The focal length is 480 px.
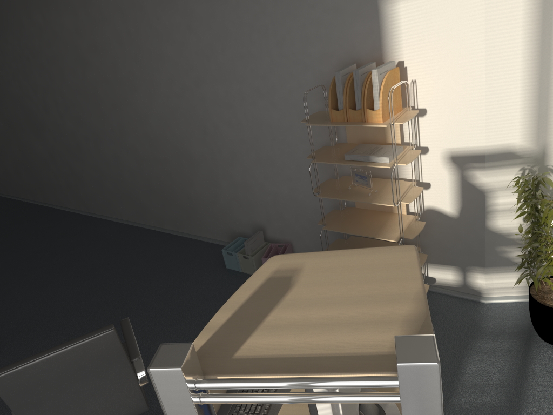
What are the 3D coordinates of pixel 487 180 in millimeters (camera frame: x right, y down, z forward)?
(1282, -163, 2912)

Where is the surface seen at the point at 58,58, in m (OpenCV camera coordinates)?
(-2.29, -1.57, 5.04)

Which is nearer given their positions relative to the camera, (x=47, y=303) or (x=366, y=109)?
(x=366, y=109)

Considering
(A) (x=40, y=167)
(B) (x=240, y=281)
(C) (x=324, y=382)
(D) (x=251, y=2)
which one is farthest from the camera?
(A) (x=40, y=167)

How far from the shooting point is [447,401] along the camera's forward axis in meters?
2.60

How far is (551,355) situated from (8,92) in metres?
6.36

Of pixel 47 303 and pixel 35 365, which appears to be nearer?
pixel 35 365

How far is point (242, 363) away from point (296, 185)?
9.46 feet

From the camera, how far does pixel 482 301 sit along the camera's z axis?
3266 millimetres

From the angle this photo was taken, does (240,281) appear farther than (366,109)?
Yes

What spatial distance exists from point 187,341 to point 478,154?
2338mm

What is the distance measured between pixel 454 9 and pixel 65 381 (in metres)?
2.65

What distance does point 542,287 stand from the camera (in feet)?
9.35

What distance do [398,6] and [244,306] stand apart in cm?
224

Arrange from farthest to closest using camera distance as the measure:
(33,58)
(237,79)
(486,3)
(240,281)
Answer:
(33,58) → (240,281) → (237,79) → (486,3)

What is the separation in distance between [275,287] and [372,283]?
0.83 ft

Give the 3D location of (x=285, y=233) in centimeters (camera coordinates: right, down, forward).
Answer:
(8, 23, 417)

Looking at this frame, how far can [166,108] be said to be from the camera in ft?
14.3

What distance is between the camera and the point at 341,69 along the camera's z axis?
2.83m

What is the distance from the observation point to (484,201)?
298cm

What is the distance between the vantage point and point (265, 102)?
3654 mm

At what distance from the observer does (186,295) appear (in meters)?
4.02

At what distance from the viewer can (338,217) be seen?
134 inches
